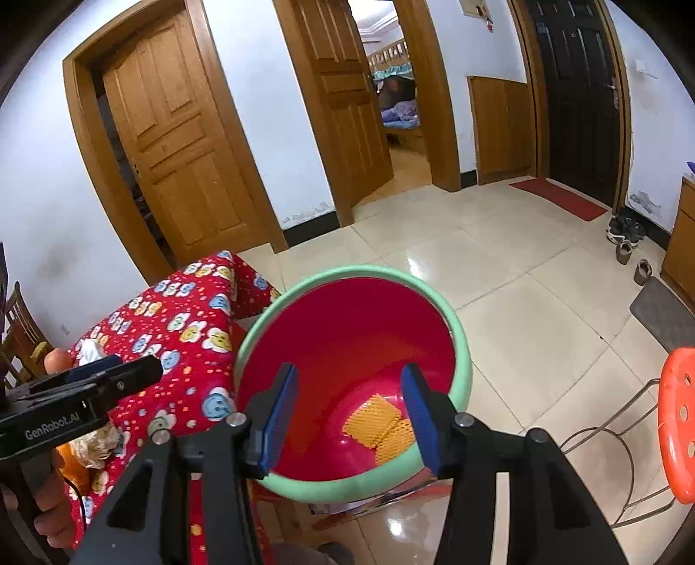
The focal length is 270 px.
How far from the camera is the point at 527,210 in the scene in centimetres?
137.1

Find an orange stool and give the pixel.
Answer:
(677, 417)

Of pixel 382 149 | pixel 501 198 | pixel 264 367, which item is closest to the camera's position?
pixel 264 367

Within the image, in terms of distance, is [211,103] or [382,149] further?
[382,149]

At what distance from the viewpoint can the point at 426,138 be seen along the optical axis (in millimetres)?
1739

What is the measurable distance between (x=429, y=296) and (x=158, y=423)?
0.289 metres

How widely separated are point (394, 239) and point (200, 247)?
1.358 meters

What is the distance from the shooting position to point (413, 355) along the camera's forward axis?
1.131 feet

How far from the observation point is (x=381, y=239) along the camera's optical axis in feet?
4.741

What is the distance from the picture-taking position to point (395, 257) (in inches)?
50.92

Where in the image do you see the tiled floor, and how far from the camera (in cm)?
(521,282), 94.8 cm

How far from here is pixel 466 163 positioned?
1.647 metres

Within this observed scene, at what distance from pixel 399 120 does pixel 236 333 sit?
3980 mm

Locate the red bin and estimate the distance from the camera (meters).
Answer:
(348, 330), 0.352 meters

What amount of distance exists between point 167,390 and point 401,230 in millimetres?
1441

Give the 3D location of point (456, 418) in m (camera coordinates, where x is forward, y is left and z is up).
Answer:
(0.075, -0.035, -0.037)

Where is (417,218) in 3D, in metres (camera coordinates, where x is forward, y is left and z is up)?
(1.539, -0.421, 0.509)

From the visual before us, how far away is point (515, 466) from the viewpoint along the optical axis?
0.061 metres

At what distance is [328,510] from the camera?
1.026 feet

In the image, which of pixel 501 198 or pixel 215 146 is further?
pixel 501 198
